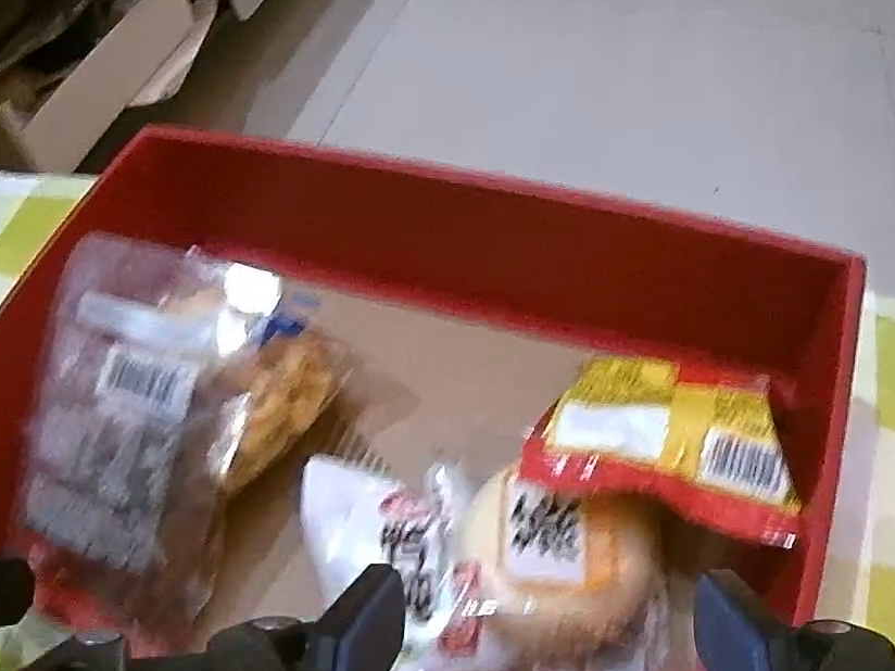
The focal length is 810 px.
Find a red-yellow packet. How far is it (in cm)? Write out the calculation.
Position in the image: (688, 439)
Edge pixels: (554, 407), (786, 468)
Apparent size = sqrt((786 - 554)**2 + (468 - 407)**2) = 240 px
Actual size ~ 6.7 cm
Depth = focal length * actual size / apparent size = 810 * 6.7 / 240 = 22.6 cm
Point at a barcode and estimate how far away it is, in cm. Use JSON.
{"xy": [735, 464], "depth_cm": 21.4}
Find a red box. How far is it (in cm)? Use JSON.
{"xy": [596, 273], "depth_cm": 28.0}
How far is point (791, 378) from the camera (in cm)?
28.6
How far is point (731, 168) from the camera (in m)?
0.743
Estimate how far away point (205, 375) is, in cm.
23.4
